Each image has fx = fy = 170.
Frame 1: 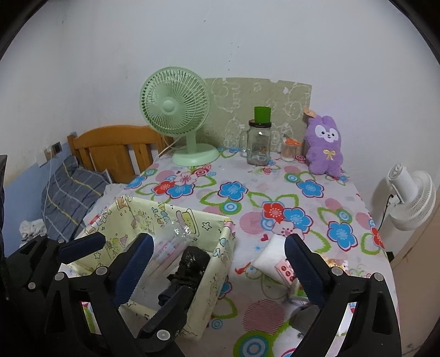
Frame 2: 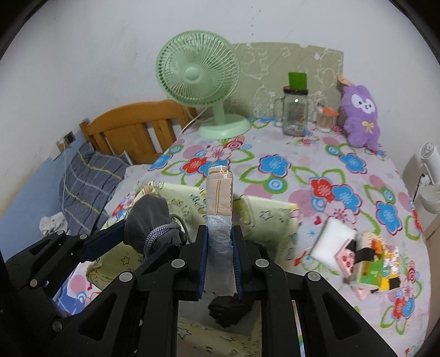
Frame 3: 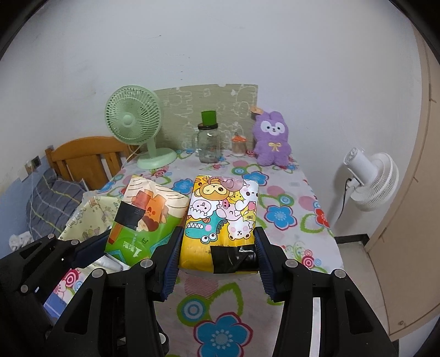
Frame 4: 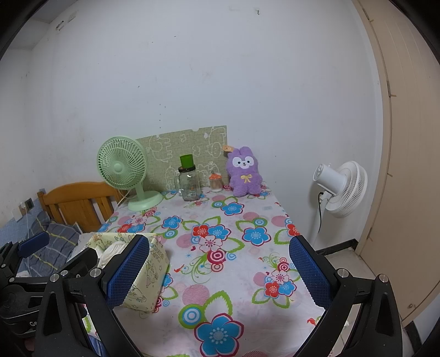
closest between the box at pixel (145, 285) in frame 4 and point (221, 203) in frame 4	the box at pixel (145, 285) in frame 4
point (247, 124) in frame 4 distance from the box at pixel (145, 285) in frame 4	28 inches
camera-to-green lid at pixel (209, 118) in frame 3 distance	21 inches
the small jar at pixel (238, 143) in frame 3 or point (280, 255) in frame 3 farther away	the small jar at pixel (238, 143) in frame 3
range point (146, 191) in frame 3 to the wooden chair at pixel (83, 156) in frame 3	41 inches
